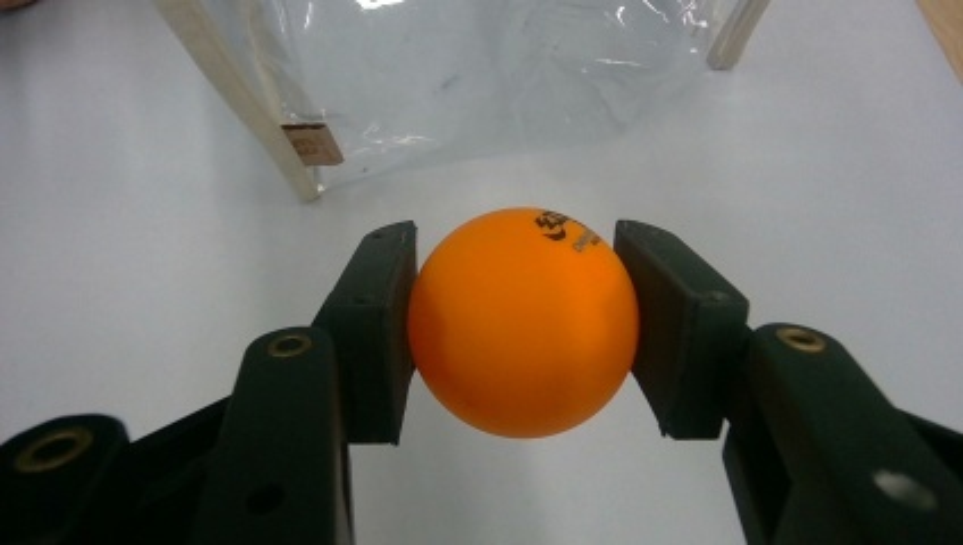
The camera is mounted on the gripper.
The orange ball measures four centimetres across.
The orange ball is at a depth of eight centimetres.
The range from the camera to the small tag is twenty centimetres.
